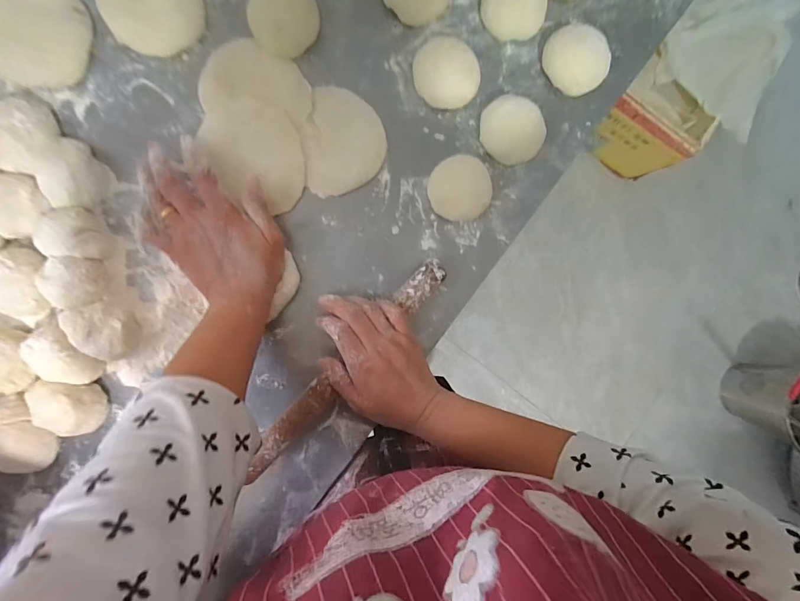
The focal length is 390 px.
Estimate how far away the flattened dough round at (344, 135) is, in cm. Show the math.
Edges: (337, 87), (337, 196)
Physical span ≈ 11.1 cm
Span in pixels = 196 - 87 = 109 px
Depth = focal length × physical span / span in pixels = 390 × 11.1 / 109 = 39.7 cm
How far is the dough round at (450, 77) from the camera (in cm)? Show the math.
Edges: (446, 35), (446, 109)
Physical span ≈ 7.6 cm
Span in pixels = 109 - 35 = 74 px
Depth = focal length × physical span / span in pixels = 390 × 7.6 / 74 = 40.1 cm
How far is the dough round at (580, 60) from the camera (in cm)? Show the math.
Edges: (576, 22), (576, 97)
Physical span ≈ 8.0 cm
Span in pixels = 97 - 22 = 75 px
Depth = focal length × physical span / span in pixels = 390 × 8.0 / 75 = 41.6 cm
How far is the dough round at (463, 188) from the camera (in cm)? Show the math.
Edges: (459, 154), (459, 222)
Physical span ≈ 7.1 cm
Span in pixels = 222 - 154 = 68 px
Depth = focal length × physical span / span in pixels = 390 × 7.1 / 68 = 40.7 cm
